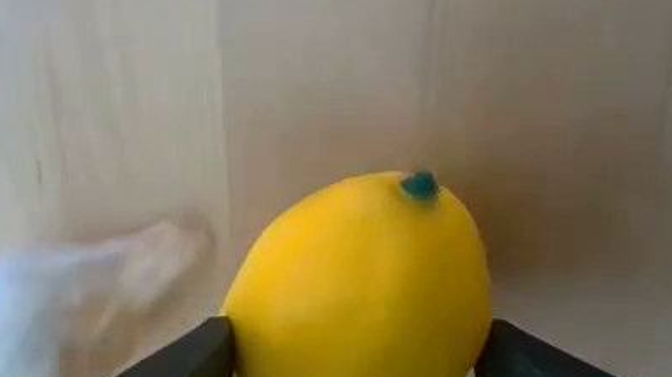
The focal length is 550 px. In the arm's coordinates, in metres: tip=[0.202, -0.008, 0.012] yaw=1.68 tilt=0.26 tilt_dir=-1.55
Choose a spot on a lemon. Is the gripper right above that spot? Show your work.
Lemon: pixel (358, 316)
Spot straight below the gripper: (358, 345)
Offset right in the picture ≈ 0.003 m
Offset up in the picture ≈ 0.014 m
Picture right, in the arm's axes = (cos(yaw), sin(yaw)) = (cos(1.68), sin(1.68)) = (-0.109, 0.994)
Picture up, in the arm's axes = (-sin(yaw), cos(yaw)) = (-0.994, -0.109)
Move = offset right · picture right + offset up · picture up = 0.003 · (-0.109, 0.994) + 0.014 · (-0.994, -0.109) = (-0.014, 0.001) m
New position = tip + move = (0.202, -0.008) + (-0.014, 0.001) = (0.188, -0.007) m
Distance to move = √((-0.014)² + 0.001²) = 0.014 m
Lined up (within 0.02 m)? 0.014 < 0.02, so yes
